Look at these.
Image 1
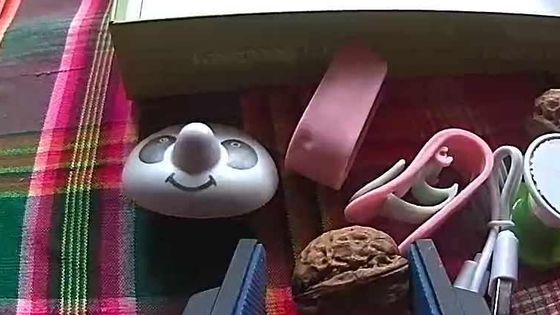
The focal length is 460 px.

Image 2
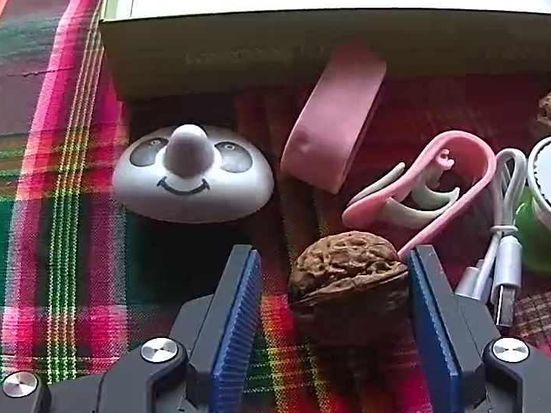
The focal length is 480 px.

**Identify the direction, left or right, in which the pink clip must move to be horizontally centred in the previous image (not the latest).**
left

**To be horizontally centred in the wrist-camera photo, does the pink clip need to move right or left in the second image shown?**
left

